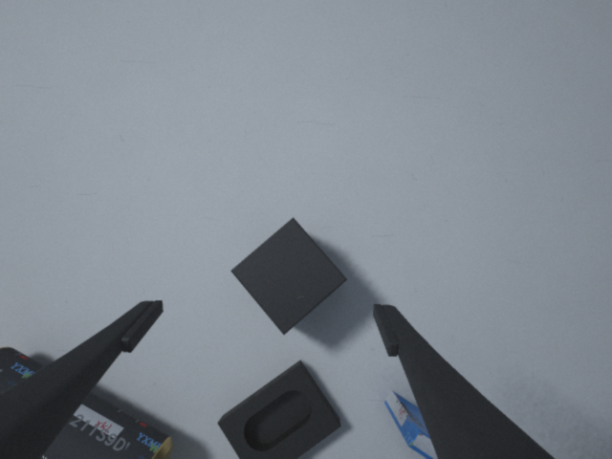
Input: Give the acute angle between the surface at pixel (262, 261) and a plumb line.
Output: 90°
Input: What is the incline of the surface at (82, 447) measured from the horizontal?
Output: 30°
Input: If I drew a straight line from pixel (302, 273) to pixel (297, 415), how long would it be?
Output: 0.108 m
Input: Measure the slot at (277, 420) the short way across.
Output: 0.024 m
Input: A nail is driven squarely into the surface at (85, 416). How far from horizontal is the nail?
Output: 30°
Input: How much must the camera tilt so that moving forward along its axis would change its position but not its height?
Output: 83°
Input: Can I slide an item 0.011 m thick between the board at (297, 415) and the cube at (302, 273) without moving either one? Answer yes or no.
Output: yes
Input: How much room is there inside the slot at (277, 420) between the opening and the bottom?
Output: 0.012 m
